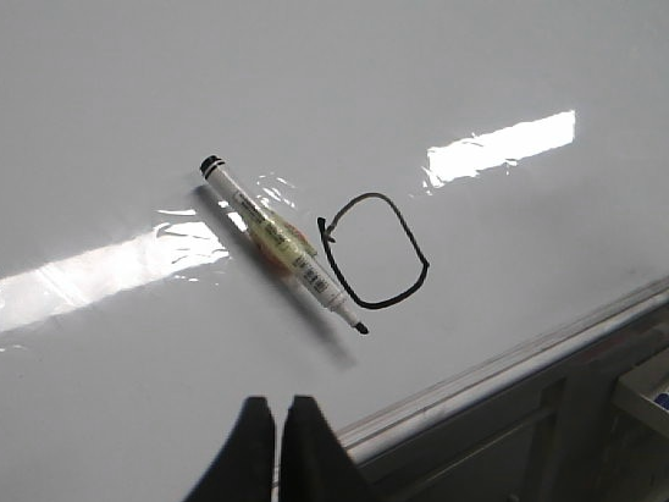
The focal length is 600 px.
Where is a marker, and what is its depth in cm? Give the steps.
Location: (269, 229)
Endpoints: (202, 164), (356, 314)
Size in the image = √((356 − 202)² + (314 − 164)²) = 215 px
Physical size ≈ 12.2 cm
Depth = focal length × physical size ÷ size in the image = 600 × 12.2 ÷ 215 = 34.0 cm
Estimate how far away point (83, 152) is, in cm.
33.5
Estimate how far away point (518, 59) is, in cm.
54.0
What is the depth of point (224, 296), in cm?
33.8
